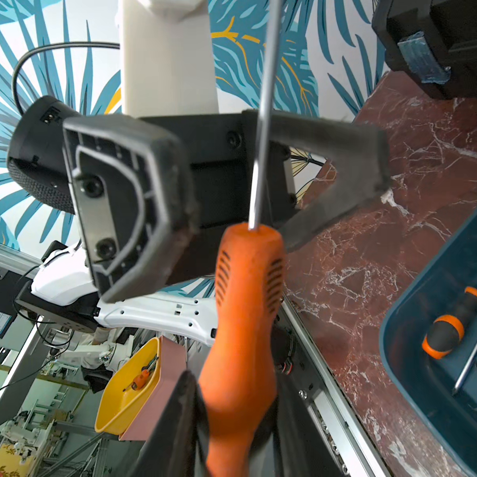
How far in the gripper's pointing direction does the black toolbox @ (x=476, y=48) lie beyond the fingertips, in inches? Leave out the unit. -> 11.1
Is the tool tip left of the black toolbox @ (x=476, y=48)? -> yes
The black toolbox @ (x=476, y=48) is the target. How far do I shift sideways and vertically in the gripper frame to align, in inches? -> right by 9.9 and up by 5.0
